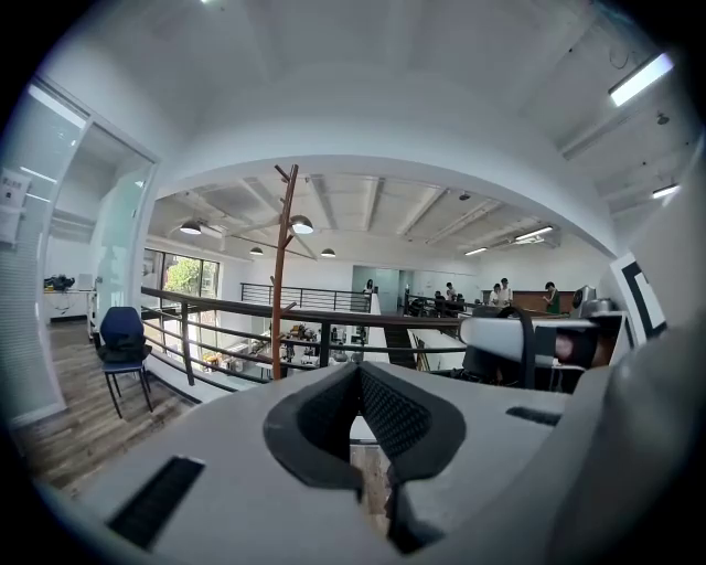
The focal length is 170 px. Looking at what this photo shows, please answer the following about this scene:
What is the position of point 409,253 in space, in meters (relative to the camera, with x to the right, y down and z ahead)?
(2.338, -1.160, 6.772)

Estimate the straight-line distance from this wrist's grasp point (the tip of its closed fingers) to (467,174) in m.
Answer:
1.680

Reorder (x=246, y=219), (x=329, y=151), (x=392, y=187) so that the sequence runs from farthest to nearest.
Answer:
(x=246, y=219), (x=392, y=187), (x=329, y=151)

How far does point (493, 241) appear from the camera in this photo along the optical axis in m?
5.357

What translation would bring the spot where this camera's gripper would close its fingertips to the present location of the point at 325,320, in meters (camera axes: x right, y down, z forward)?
(-0.200, 0.219, 0.999)

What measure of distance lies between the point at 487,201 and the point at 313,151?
14.303 feet

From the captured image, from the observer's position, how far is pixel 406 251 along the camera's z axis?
22.225 feet

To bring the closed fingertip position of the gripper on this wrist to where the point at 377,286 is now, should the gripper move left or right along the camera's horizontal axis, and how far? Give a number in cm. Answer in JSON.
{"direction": "right", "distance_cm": 100.2}

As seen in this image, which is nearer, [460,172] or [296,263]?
[460,172]

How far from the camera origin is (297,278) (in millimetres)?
6987

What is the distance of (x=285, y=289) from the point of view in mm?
7012

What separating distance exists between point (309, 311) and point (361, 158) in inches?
48.47

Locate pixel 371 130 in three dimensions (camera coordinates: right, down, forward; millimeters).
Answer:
(142, -1258, 1114)

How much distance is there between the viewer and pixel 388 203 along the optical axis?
467.3cm

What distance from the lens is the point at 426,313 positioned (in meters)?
5.905

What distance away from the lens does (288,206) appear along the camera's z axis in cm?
69.1

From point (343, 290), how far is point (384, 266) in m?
1.977

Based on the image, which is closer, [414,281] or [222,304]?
[222,304]

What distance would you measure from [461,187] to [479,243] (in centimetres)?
621.1

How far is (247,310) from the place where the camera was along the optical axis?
1118 millimetres

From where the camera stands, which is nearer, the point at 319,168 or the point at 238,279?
the point at 319,168

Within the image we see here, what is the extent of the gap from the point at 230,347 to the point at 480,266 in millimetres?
11934

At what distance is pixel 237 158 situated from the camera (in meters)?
1.111

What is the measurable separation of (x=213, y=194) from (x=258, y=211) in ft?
5.012

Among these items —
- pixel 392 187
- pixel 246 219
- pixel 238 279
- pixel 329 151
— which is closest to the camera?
pixel 329 151

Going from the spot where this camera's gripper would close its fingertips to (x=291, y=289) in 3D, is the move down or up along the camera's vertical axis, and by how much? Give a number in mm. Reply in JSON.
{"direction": "down", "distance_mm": 336}

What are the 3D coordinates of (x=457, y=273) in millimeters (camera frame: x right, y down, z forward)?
(4633, -344, 6814)
